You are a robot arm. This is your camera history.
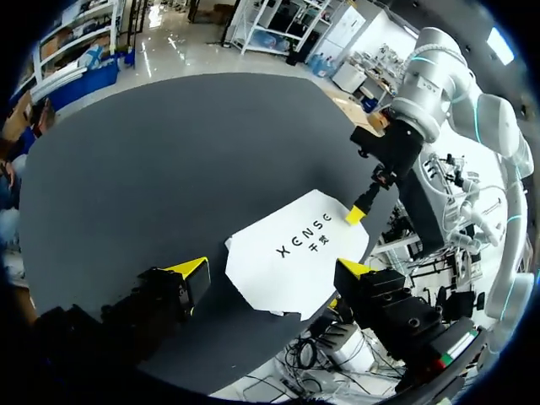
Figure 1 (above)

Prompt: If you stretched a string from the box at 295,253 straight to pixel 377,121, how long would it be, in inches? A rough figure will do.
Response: 145 inches

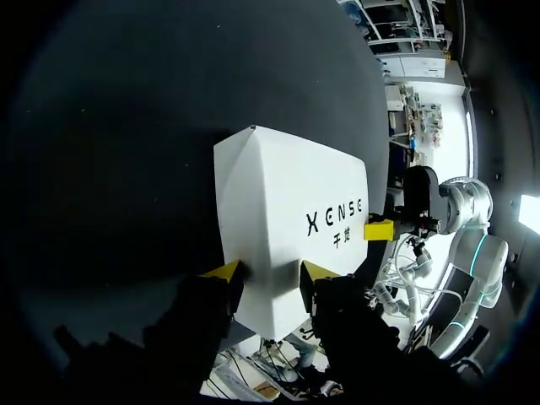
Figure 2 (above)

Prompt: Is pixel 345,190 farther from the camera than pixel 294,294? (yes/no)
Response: yes

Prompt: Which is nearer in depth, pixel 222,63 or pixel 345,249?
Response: pixel 222,63

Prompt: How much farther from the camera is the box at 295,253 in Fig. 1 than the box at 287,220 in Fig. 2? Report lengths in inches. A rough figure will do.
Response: 6 inches

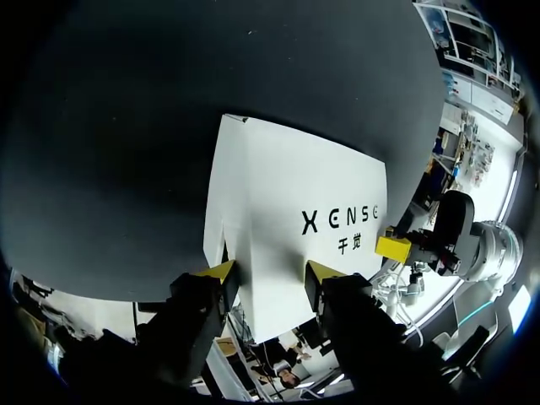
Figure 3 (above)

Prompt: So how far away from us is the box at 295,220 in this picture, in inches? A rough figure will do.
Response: 5 inches

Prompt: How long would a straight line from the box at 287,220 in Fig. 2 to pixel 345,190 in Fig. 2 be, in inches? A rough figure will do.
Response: 3 inches

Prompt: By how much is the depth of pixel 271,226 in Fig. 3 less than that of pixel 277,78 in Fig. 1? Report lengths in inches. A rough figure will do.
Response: 18 inches

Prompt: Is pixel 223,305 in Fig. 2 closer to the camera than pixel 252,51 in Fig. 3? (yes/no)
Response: yes

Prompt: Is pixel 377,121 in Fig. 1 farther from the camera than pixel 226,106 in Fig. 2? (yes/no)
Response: yes

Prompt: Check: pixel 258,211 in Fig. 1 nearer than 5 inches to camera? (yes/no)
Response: no

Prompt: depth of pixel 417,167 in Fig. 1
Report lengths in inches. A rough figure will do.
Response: 38 inches

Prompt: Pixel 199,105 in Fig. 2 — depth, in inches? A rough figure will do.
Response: 4 inches

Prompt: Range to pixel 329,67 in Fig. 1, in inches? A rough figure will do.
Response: 115 inches

